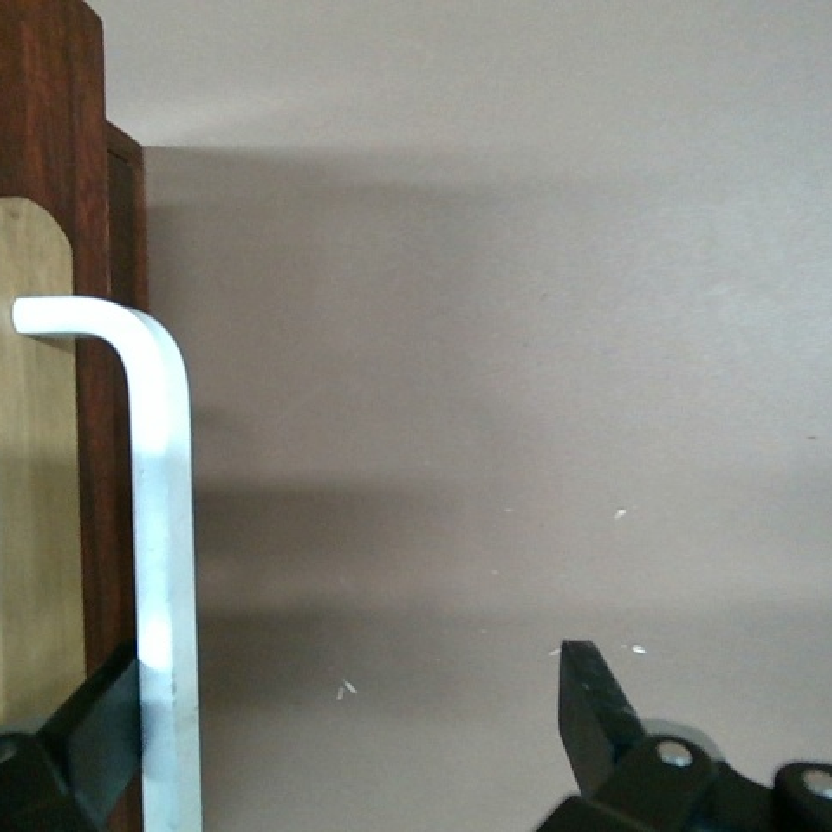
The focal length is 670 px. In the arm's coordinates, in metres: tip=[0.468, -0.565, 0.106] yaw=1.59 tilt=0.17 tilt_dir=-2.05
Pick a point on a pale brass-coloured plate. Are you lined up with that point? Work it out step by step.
Pale brass-coloured plate: pixel (26, 437)
Where the gripper would land: (421, 570)
Offset right in the image: about -0.065 m
Offset up in the image: about 0.061 m
Image right, in the arm's axes = (cos(yaw), sin(yaw)) = (cos(1.59), sin(1.59)) = (-0.019, 1.000)
Image up, in the arm's axes = (-sin(yaw), cos(yaw)) = (-1.000, -0.019)
Move = offset right * image right + offset up * image up = -0.065 * (-0.019, 1.000) + 0.061 * (-1.000, -0.019) = (-0.060, -0.066) m
Goal = tip + move = (0.468, -0.565) + (-0.060, -0.066) = (0.408, -0.631) m
Distance to move = sqrt((-0.060)^2 + (-0.066)^2) = 0.089 m
Lined up (within 0.02 m)? 0.089 >= 0.02, so no
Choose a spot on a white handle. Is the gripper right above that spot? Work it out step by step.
White handle: pixel (134, 333)
Where the gripper would land: (421, 570)
Offset right in the image: about -0.037 m
Offset up in the image: about 0.082 m
Image right, in the arm's axes = (cos(yaw), sin(yaw)) = (cos(1.59), sin(1.59)) = (-0.019, 1.000)
Image up, in the arm's axes = (-sin(yaw), cos(yaw)) = (-1.000, -0.019)
Move = offset right * image right + offset up * image up = -0.037 * (-0.019, 1.000) + 0.082 * (-1.000, -0.019) = (-0.081, -0.039) m
Goal = tip + move = (0.468, -0.565) + (-0.081, -0.039) = (0.387, -0.604) m
Distance to move = sqrt((-0.081)^2 + (-0.039)^2) = 0.090 m
Lined up (within 0.02 m)? 0.090 >= 0.02, so no
